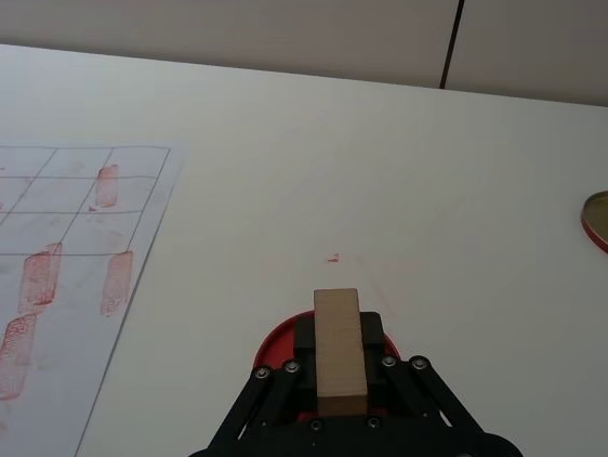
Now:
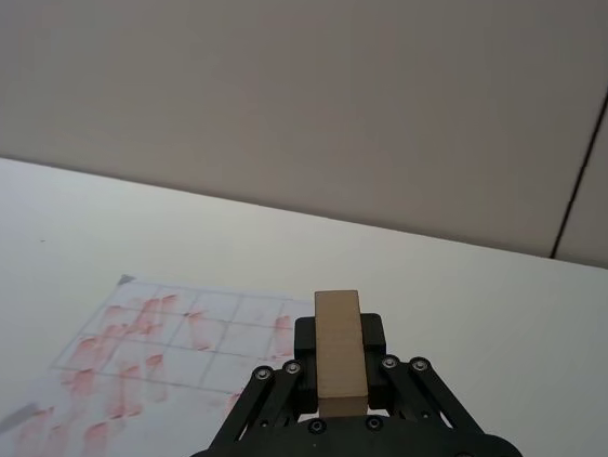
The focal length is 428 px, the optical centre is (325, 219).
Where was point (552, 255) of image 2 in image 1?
[441, 85]
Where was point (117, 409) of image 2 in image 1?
out of view
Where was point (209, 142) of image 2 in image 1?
out of view
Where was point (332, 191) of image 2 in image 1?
[179, 21]
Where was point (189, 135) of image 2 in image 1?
out of view
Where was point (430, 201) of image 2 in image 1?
[298, 26]
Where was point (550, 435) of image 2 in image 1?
[423, 260]
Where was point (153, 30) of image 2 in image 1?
out of view
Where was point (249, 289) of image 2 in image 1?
[66, 140]
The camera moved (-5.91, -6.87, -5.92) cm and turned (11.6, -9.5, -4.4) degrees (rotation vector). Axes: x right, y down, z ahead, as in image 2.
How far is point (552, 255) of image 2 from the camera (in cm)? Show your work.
Match in image 1: (441, 85)
Lens distortion: small
With the camera's turn undone = (441, 85) rotated by (-11.6, 9.5, 4.4) degrees = (522, 183)
Disparity in y = 183 - 255 = -72 px
Pixels from centre = 183 - 219 = -36 px
Depth = (focal length * move down - pixels from centre * move ahead) / disparity = (428 * (-6.87) - (-36) * (-5.92)) / (-72) = (-2940.36 - 213.12) / (-72) = -3153.48 / (-72) = 43.8 cm
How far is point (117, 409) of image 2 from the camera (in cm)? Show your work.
Match in image 1: out of view, so can't triangulate
Depth: about 29.6 cm
